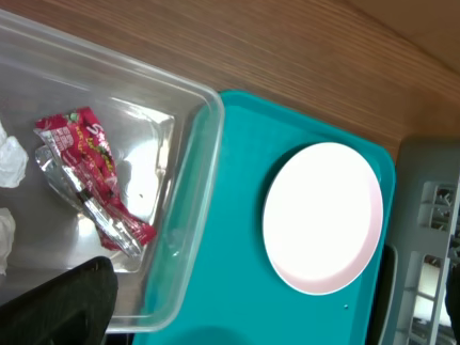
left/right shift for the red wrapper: left by 17.1 cm
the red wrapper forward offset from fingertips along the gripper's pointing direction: 19.4 cm
